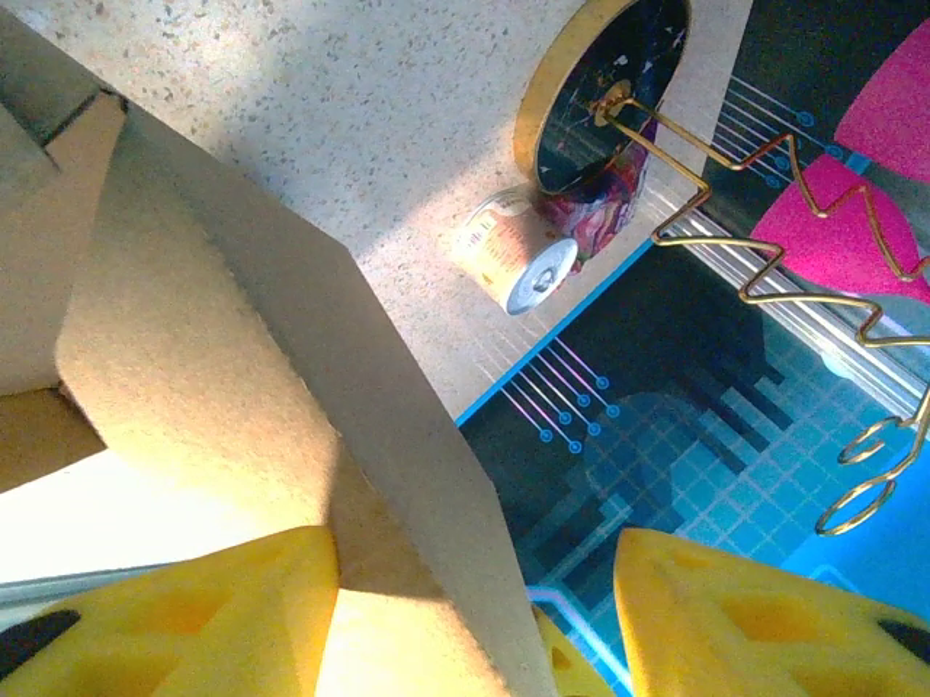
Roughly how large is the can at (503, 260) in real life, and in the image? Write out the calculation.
Actual size ≈ 6.7 cm
Endpoints: (479, 284), (544, 220)
Size in pixels = √((544 − 479)² + (284 − 220)²) = 91 px
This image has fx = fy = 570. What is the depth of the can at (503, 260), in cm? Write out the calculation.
Distance = focal length × actual size / size in pixels = 570 × 6.7 / 91 = 42.0 cm
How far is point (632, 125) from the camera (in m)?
0.449
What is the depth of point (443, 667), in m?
0.092
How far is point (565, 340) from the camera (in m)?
0.836
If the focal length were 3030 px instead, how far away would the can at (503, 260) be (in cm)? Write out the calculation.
Distance = focal length × actual size / size in pixels = 3030 × 6.7 / 91 = 223.1 cm
